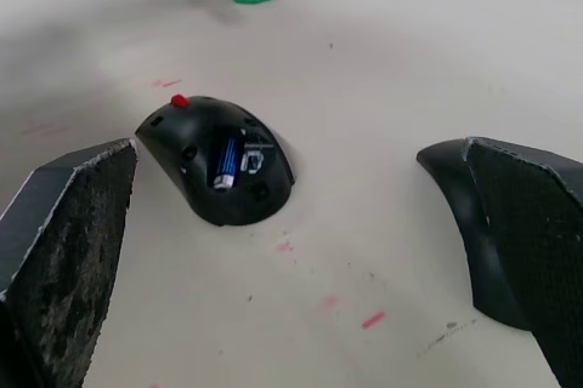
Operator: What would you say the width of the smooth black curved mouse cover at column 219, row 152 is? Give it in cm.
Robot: 5.8 cm
